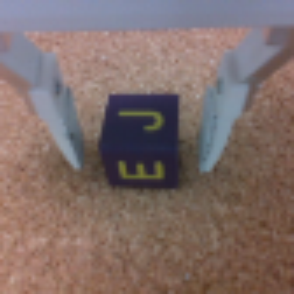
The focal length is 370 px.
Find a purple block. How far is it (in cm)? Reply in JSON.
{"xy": [138, 141], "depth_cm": 17.0}
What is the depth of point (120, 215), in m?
0.188
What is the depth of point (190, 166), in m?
0.203
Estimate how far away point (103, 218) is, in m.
0.188
